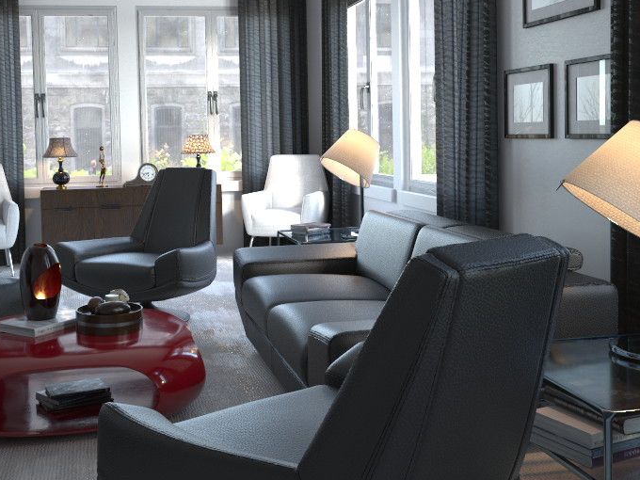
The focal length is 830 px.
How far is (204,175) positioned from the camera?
4745mm

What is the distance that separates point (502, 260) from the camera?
1410 mm

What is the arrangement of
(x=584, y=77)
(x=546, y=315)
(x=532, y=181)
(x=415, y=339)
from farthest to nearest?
(x=532, y=181) → (x=584, y=77) → (x=546, y=315) → (x=415, y=339)

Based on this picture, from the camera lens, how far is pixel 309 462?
1472 millimetres

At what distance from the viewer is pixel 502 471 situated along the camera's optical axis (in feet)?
5.40

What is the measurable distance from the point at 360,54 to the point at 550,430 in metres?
4.79

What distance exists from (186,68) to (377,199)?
82.4 inches

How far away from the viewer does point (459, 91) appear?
4.27 metres

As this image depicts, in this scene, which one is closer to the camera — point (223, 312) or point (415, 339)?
point (415, 339)

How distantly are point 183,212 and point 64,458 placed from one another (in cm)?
226

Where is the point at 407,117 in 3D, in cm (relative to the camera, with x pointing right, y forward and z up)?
(58, 552, 81)

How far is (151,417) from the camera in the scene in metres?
1.76

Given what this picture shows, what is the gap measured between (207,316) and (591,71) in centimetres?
239

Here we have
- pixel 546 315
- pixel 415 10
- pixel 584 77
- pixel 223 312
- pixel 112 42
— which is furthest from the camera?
pixel 112 42

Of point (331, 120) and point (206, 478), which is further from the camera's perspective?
point (331, 120)

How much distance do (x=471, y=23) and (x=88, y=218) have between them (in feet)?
11.4

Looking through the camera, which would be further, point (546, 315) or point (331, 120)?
point (331, 120)

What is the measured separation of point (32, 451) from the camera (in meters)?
2.70

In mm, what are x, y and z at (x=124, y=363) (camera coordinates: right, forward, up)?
(-645, 2759, -408)

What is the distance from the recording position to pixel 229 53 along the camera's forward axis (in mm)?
6968

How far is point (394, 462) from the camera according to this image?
1420 mm

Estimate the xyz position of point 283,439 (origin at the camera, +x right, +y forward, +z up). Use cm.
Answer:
(-8, 180, -42)

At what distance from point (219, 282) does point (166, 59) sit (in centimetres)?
225
